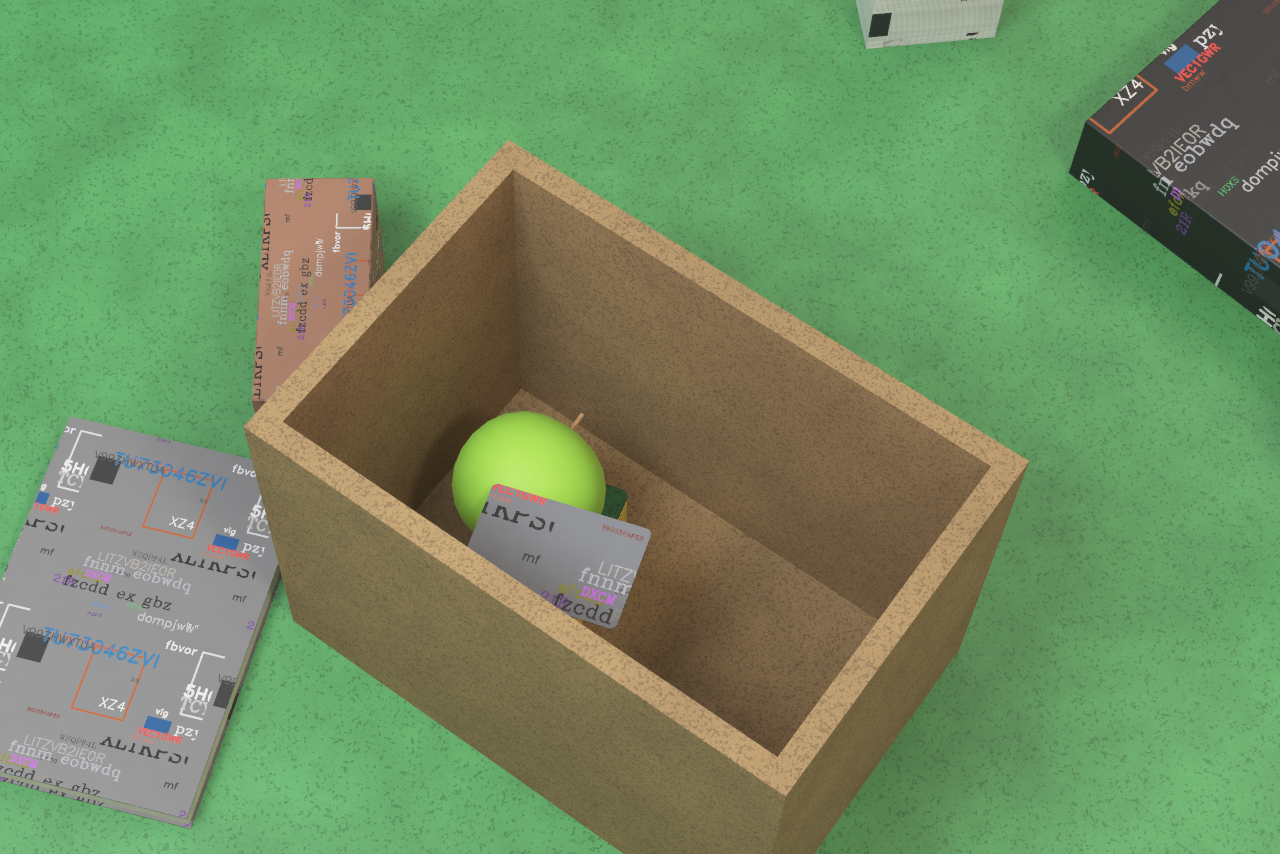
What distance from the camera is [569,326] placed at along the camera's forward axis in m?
1.24

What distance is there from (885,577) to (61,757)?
0.44 metres

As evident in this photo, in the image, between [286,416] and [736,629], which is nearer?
[286,416]

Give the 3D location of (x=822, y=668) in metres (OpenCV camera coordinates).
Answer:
(0.098, 0.130, 1.256)

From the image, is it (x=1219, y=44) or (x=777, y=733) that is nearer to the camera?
(x=777, y=733)

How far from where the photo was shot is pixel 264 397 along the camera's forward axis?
1237 millimetres

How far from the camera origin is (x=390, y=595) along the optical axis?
1.12m

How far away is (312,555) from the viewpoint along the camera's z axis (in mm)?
1154

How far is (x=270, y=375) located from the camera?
1243 mm

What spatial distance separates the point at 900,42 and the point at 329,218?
393 mm

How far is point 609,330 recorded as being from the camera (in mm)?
1210

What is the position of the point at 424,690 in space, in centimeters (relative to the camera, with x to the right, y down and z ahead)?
(-11.1, 13.6, 120.9)

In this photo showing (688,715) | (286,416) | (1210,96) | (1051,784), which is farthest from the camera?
(1210,96)

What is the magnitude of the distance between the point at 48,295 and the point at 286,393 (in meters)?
0.34

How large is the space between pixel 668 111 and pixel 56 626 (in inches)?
19.00

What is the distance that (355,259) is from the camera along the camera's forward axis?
127.9 cm

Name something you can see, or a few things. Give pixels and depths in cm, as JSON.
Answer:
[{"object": "card", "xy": [561, 552], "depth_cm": 115.8}]

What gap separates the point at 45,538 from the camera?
1266mm
